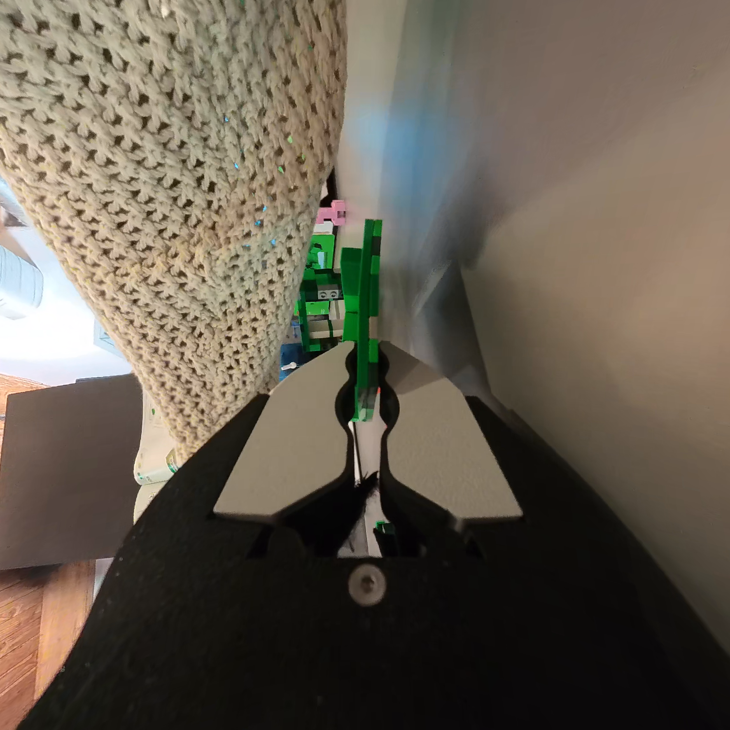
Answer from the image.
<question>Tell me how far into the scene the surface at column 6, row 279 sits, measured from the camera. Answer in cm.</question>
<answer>Close to 221.3 centimeters.</answer>
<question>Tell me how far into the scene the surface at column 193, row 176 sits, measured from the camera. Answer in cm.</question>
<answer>Close to 9.6 centimeters.</answer>
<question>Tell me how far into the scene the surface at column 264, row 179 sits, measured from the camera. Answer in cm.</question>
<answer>Close to 10.4 centimeters.</answer>
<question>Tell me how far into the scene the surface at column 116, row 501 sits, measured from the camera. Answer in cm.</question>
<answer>Close to 49.3 centimeters.</answer>
